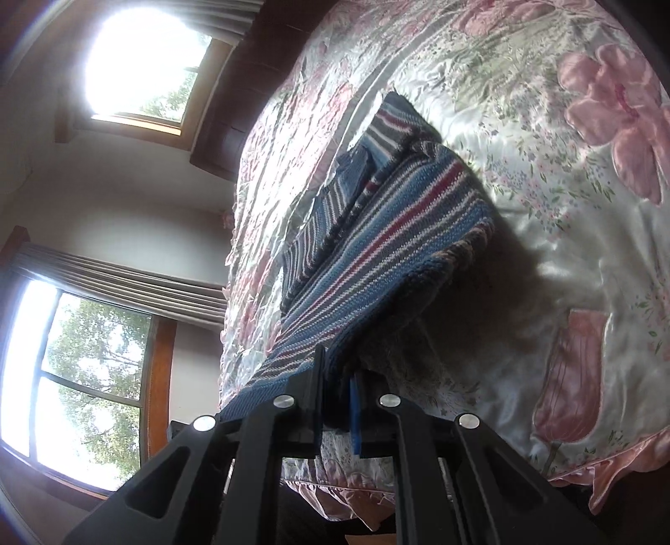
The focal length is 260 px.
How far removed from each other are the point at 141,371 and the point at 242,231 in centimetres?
120.2

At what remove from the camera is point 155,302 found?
1406 millimetres

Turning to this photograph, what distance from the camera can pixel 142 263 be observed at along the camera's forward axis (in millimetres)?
1540

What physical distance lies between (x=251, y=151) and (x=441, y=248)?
1.56m

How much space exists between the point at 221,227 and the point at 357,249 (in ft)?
7.21

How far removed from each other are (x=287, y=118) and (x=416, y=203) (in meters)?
1.20

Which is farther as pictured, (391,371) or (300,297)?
(300,297)

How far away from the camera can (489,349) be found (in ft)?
0.59

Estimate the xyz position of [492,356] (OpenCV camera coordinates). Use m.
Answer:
(0.129, 0.058, 0.176)

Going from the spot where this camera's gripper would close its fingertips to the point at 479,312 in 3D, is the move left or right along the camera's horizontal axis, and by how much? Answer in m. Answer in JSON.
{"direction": "right", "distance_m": 0.122}

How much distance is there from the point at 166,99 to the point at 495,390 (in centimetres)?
257.5

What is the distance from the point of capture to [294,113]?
103.2 centimetres

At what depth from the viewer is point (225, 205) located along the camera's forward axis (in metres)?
2.18

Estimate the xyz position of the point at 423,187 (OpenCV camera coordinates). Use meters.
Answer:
(0.103, -0.115, 0.270)

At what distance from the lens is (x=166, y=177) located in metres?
1.86

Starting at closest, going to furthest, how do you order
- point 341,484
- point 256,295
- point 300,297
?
point 341,484
point 300,297
point 256,295

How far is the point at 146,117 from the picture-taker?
55.90 inches

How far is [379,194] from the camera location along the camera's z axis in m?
0.36

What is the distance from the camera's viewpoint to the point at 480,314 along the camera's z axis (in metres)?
0.19

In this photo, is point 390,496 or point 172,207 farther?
point 172,207

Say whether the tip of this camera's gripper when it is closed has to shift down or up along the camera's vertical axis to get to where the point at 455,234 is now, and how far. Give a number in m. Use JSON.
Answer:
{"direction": "up", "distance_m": 0.085}

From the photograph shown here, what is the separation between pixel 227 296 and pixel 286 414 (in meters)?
1.33

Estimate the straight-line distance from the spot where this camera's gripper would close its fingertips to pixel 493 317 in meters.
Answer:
0.14

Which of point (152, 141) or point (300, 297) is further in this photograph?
point (152, 141)

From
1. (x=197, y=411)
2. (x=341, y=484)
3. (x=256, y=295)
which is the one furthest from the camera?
(x=197, y=411)

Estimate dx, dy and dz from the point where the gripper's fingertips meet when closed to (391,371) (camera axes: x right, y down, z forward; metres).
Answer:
(0.062, 0.059, 0.144)

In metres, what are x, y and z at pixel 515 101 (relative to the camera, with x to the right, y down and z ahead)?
(0.182, -0.187, 0.159)
